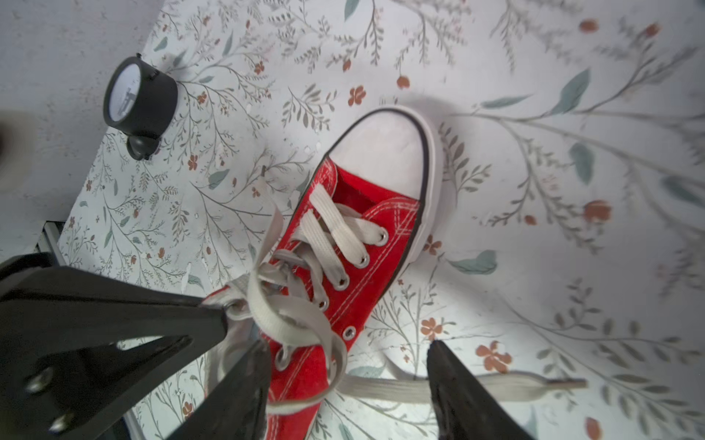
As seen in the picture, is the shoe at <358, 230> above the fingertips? yes
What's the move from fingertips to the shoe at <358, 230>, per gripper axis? right: 0.2 inches; up: 0.8 inches; forward: 2.2 inches
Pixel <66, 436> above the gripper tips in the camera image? no
